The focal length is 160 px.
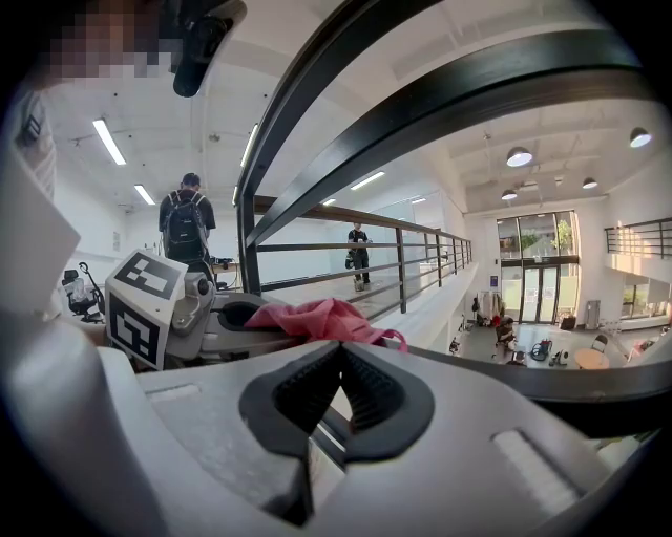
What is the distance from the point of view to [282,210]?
20.5 cm

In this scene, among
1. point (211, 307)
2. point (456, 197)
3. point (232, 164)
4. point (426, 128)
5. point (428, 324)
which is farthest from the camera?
point (456, 197)

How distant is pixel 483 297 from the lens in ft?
15.744

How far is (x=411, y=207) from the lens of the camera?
4373 mm

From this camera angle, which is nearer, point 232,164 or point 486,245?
point 232,164

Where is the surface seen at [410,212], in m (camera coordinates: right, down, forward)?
(2.060, -1.597, 4.409)

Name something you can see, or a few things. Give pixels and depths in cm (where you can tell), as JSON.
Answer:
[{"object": "cloth", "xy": [314, 315], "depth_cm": 15.2}, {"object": "rail", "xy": [546, 378]}]

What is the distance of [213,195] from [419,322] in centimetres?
625.2

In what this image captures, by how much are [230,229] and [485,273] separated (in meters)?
9.608

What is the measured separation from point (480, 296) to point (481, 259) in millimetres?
1417

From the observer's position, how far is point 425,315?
1357mm

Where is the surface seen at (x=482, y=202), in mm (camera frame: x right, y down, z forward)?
(5331, -2372, 4587)

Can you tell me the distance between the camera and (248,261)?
0.465 metres

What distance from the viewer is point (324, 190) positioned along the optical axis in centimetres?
15.4

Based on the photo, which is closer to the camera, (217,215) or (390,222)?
(390,222)

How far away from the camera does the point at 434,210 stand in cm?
407.7

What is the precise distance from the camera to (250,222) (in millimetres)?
465
